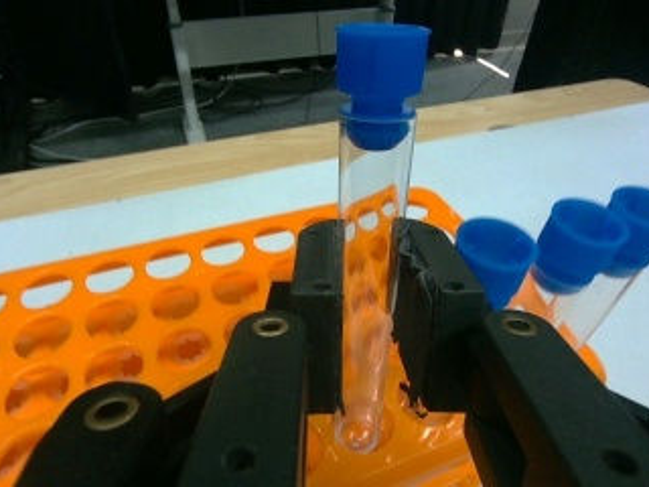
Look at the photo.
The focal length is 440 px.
which is nearer, the surface at column 558, row 366 or the surface at column 9, row 323 The surface at column 558, row 366 is closer.
Check if the surface at column 512, row 51 is closer to camera than the orange rack near column 100, row 313. Return a boolean. false
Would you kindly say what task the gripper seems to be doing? It seems to be placing a capped test tube into a rack or lifting it out.
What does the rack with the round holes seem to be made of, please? Moulded plastic
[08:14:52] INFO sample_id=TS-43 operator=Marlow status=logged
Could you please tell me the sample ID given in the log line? The sample ID in the log line is TS-43.
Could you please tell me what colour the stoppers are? The stoppers are blue.
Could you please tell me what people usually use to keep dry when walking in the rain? An umbrella or raincoat
